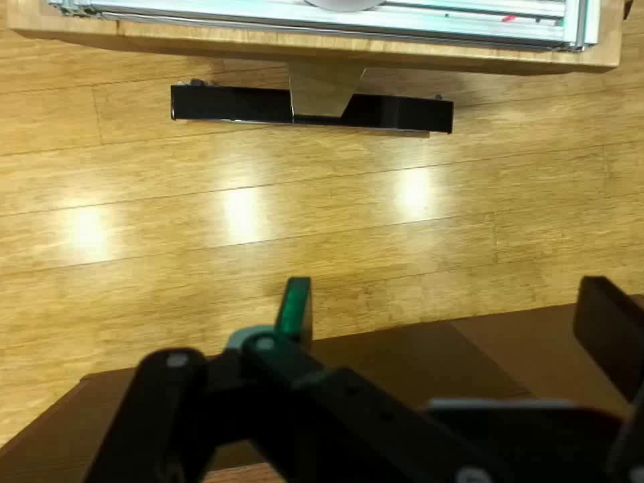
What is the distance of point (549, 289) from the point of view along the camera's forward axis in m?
1.296

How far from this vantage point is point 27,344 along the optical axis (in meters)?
1.268

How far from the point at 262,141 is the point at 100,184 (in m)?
0.405

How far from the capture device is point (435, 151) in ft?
4.107

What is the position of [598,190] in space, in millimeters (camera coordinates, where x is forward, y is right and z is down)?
(1278, 739, -138)

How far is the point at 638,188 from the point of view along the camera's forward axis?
1282mm

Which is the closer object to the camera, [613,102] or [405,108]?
[405,108]

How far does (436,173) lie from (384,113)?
255mm

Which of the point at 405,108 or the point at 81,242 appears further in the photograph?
the point at 81,242

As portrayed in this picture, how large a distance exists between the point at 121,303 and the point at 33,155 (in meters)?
0.410

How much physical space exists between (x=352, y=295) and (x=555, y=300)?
0.552 metres

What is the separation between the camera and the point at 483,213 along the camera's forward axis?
1.272 metres

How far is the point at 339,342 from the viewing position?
3.960 ft

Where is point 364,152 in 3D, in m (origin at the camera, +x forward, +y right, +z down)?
(1.245, 0.109, -0.226)

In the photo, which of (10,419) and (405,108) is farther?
(10,419)

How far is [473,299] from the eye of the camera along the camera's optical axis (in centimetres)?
129.2

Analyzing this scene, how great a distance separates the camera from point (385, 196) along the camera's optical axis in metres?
1.258

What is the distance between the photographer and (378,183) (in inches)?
49.35

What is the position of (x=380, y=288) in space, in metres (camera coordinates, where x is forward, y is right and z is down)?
(1.280, 0.154, 0.122)

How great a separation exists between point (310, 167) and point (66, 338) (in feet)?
2.442

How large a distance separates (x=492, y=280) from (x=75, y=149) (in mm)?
1099
